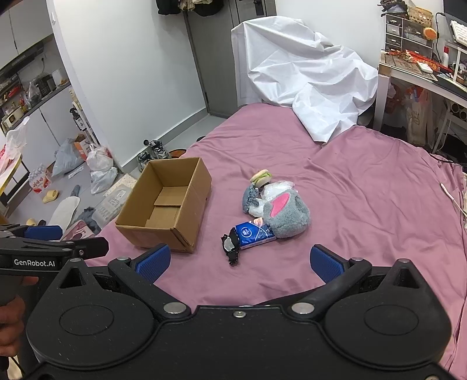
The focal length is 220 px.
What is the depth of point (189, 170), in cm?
51.8
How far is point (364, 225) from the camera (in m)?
0.36
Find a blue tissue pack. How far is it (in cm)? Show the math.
Pixel: (252, 235)
Edge pixels: (251, 221), (258, 244)
Size in pixels = sqrt((258 - 251)^2 + (244 - 221)^2) = 24 px
True size: about 4.8 cm
Distance from the camera = focal length * true size / size in pixels = 220 * 4.8 / 24 = 44.0 cm
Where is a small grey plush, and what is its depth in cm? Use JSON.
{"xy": [289, 219], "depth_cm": 36.6}
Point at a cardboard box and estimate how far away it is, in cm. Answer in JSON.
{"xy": [163, 209], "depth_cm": 52.6}
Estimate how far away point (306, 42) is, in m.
0.76
